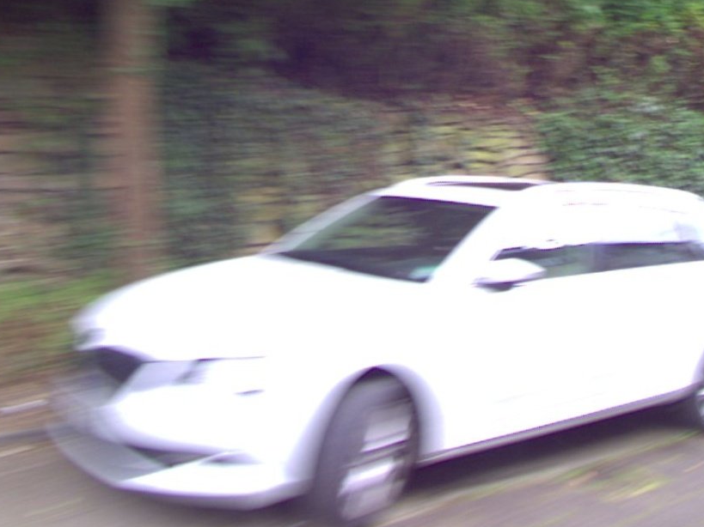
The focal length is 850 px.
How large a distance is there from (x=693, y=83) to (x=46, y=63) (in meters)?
8.24

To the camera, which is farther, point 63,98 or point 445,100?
point 445,100

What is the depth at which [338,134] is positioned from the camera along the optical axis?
774 cm

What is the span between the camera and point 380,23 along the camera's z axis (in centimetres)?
791

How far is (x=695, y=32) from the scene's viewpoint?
10.5 metres

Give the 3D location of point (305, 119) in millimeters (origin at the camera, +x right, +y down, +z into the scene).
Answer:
(-402, -1233, 7524)

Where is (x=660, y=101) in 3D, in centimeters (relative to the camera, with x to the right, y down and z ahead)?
(366, -185, 990)

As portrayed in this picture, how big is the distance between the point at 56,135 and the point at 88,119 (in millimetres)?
269

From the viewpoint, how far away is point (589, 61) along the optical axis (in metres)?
10.7

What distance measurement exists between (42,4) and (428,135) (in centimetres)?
367

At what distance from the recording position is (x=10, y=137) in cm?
612

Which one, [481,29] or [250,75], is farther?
[481,29]

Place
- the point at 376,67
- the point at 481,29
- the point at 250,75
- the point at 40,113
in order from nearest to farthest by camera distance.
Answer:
the point at 40,113 < the point at 250,75 < the point at 481,29 < the point at 376,67

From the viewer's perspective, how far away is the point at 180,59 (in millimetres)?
6906

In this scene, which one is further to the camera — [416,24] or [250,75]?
[416,24]

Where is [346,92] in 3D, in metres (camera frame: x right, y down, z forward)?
(-0.04, -1.60, 8.16)

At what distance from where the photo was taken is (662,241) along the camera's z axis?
4909mm

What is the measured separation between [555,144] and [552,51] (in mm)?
1005

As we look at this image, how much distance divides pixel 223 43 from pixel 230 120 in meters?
0.62

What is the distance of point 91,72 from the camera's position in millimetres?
6324

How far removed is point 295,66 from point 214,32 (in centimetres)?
149

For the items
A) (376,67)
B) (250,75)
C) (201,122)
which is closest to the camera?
(201,122)

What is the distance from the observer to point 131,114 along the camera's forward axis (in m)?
6.66
